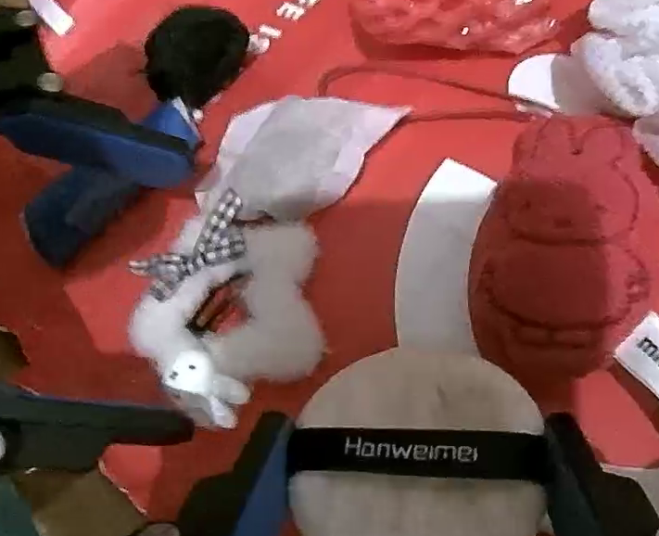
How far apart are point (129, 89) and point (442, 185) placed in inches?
5.57

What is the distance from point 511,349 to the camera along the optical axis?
0.400 feet

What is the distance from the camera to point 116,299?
187mm

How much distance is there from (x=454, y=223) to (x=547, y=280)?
4.6 cm

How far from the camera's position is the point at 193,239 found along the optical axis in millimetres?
168

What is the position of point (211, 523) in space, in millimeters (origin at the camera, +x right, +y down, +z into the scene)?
(-20, 40, 84)

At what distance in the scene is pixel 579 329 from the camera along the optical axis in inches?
4.37

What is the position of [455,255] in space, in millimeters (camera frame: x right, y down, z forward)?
(34, -4, 154)

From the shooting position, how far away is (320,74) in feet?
0.654

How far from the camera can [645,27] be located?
0.375 ft

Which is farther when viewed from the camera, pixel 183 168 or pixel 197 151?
pixel 197 151

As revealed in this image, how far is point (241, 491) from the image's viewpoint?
0.303 ft

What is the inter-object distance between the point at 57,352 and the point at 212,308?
0.205ft

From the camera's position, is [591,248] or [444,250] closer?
[591,248]

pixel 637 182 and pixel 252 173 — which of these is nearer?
pixel 637 182

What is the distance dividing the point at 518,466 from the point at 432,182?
0.295 ft

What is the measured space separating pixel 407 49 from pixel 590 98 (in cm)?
6.7

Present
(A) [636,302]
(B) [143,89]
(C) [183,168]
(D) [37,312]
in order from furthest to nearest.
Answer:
(B) [143,89]
(D) [37,312]
(C) [183,168]
(A) [636,302]

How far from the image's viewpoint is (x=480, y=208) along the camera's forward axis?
0.517 feet

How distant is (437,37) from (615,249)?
9.4cm

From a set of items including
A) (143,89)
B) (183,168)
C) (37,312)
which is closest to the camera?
(183,168)

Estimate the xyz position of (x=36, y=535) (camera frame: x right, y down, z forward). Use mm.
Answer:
(-106, 91, 166)

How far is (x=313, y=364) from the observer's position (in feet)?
0.481
